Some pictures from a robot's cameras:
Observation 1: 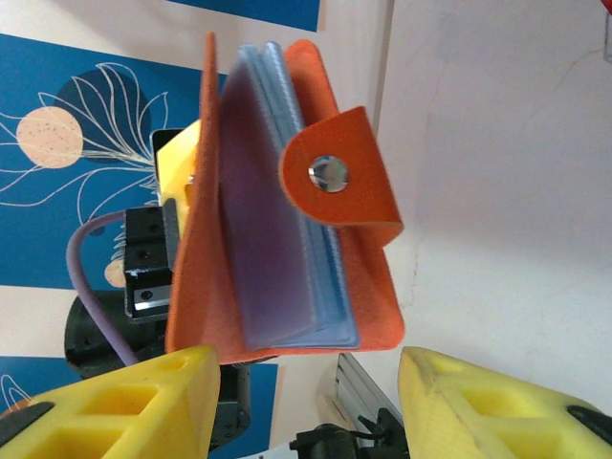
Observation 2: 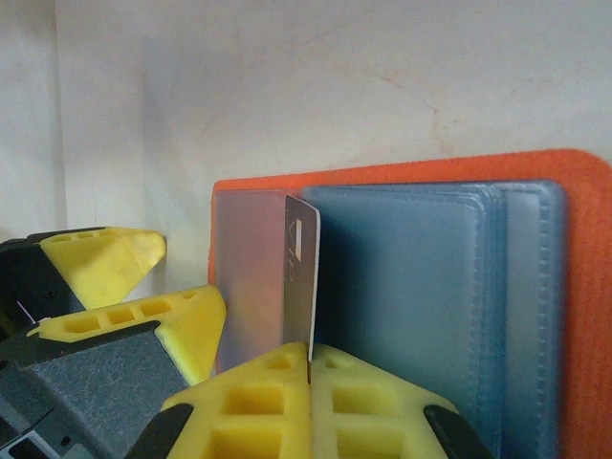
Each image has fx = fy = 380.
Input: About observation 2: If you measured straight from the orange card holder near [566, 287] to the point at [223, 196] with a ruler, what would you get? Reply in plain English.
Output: The distance from the orange card holder near [566, 287] to the point at [223, 196] is 13.0 cm.
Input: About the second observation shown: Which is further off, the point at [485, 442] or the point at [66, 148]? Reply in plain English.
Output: Comparing the point at [66, 148] and the point at [485, 442], the more distant object is the point at [66, 148].
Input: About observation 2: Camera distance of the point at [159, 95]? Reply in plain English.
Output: The distance between the lens and the point at [159, 95] is 22.3 cm.
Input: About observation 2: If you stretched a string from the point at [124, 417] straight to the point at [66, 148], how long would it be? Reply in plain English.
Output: The actual distance between the point at [124, 417] and the point at [66, 148] is close to 51.0 cm.
